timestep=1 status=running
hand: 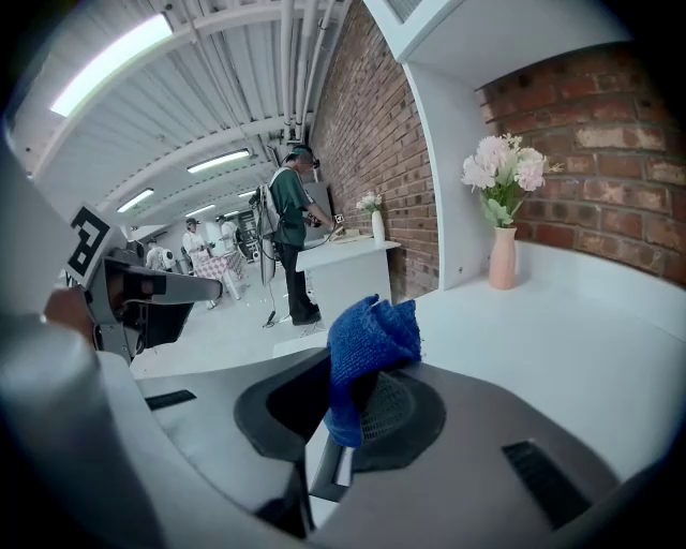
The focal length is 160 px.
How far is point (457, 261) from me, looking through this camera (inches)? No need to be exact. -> 12
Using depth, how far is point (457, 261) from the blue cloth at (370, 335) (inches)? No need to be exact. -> 13
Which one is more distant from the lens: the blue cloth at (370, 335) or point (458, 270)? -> point (458, 270)
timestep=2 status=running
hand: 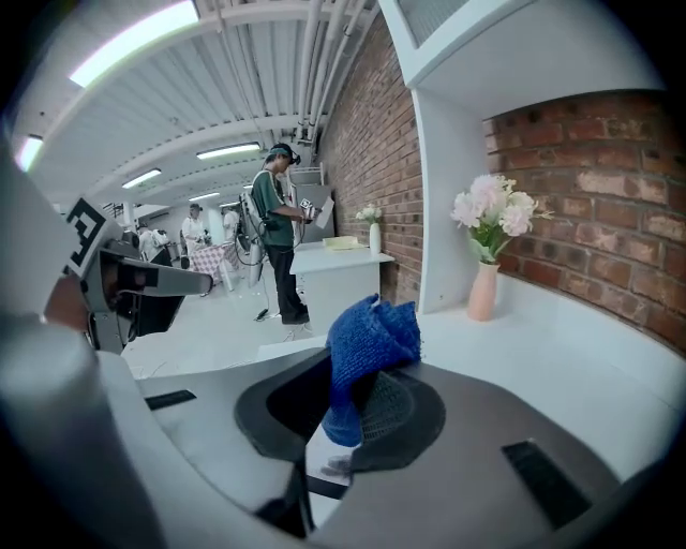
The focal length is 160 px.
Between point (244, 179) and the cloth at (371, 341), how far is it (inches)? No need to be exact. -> 198
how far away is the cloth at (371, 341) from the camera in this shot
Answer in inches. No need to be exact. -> 3
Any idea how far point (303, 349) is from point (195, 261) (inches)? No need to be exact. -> 122
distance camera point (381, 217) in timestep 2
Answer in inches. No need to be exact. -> 42
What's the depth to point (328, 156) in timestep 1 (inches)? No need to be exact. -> 70
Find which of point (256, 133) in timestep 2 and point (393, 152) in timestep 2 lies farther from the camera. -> point (256, 133) in timestep 2
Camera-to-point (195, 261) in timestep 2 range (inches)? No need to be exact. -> 86
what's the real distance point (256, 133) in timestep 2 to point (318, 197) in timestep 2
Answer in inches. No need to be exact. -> 76
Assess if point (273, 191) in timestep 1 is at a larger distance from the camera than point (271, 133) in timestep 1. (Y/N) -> N.
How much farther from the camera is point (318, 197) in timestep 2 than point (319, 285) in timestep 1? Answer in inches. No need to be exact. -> 50
